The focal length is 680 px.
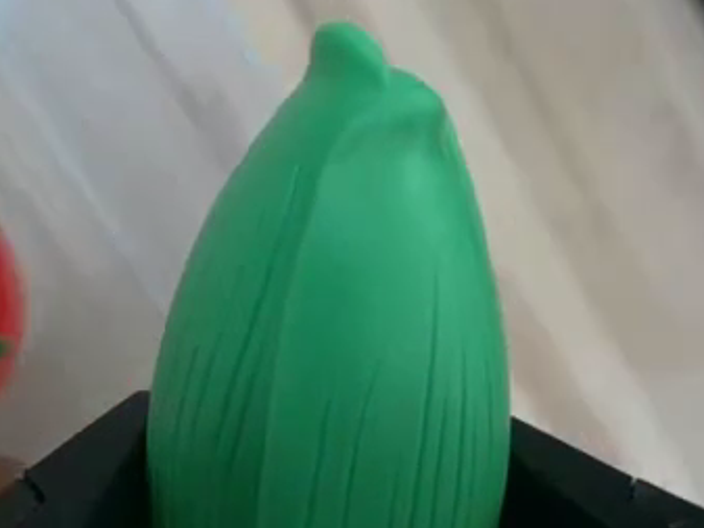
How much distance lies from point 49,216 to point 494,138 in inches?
5.80

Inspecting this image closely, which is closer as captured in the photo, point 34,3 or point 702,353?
point 34,3

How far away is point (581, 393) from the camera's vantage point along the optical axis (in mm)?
241

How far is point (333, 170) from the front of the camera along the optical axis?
6.9 cm

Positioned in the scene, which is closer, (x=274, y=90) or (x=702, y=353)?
(x=274, y=90)

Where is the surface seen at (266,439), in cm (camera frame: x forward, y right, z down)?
(6.7, -0.9, 1.8)

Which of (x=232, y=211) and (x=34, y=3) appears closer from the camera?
(x=232, y=211)

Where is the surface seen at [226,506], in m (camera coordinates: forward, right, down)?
(0.069, -0.013, 0.026)

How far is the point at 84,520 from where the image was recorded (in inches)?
2.44

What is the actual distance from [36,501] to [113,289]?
0.338 feet

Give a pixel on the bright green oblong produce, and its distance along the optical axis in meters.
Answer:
(335,349), 0.067 meters

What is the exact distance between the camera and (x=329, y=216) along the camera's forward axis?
0.225 feet

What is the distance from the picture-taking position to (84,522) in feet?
0.20

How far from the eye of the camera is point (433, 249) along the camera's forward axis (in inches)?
2.77

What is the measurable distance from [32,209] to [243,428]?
0.11m

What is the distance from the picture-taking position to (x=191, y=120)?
18.1 centimetres

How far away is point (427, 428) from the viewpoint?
0.07 m

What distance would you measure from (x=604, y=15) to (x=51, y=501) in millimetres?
273
